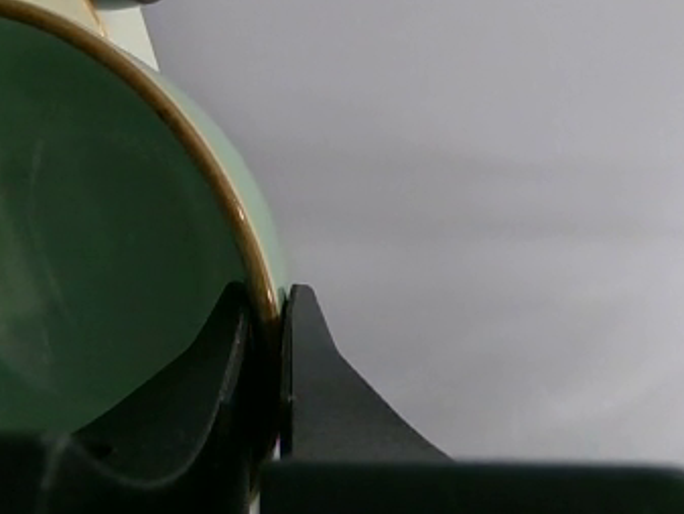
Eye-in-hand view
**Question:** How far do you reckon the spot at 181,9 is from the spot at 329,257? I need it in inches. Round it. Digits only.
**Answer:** 8

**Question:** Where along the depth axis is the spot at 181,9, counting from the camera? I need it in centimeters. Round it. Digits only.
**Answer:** 56

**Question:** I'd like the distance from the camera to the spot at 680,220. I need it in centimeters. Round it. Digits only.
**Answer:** 55

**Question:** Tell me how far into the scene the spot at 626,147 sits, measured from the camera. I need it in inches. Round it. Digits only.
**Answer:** 21

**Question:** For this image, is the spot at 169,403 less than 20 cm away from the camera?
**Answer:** Yes.

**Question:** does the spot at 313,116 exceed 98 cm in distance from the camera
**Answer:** No.

